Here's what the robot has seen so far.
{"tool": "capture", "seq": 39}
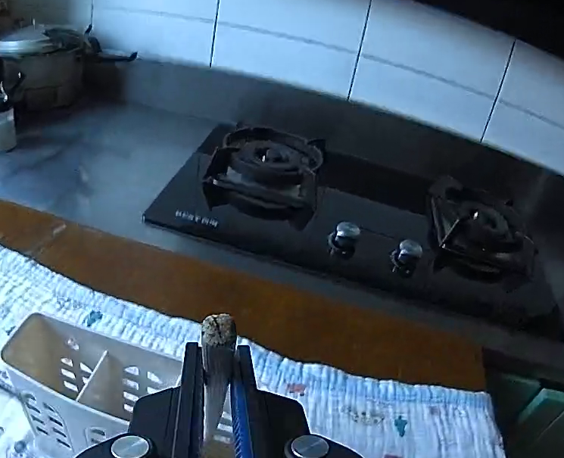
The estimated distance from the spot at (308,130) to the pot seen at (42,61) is 62.5 centimetres.
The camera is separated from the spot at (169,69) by 104.7 centimetres.
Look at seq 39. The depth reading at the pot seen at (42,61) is 88.2 centimetres.
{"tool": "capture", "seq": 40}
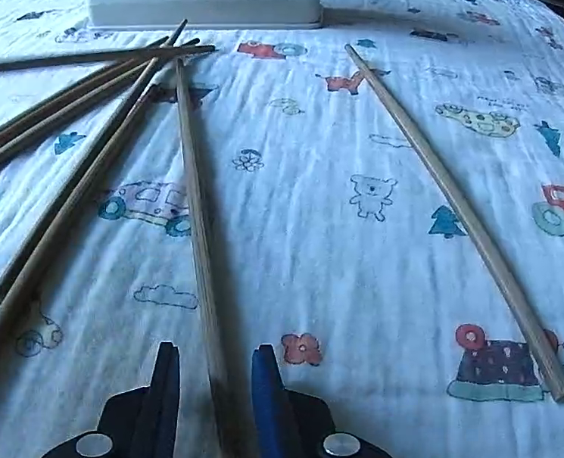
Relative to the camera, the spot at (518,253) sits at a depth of 17.3 centimetres.
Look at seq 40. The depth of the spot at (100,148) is 20.5 centimetres.
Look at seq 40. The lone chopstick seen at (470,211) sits 18.6 centimetres from the camera.
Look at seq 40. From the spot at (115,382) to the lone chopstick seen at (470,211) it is 15.1 centimetres.
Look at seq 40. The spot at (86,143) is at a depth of 21.5 centimetres.
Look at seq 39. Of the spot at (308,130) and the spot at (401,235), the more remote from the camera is the spot at (308,130).
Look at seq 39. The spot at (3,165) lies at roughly 76.5 centimetres from the camera.
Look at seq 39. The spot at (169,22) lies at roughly 100.9 centimetres from the camera.
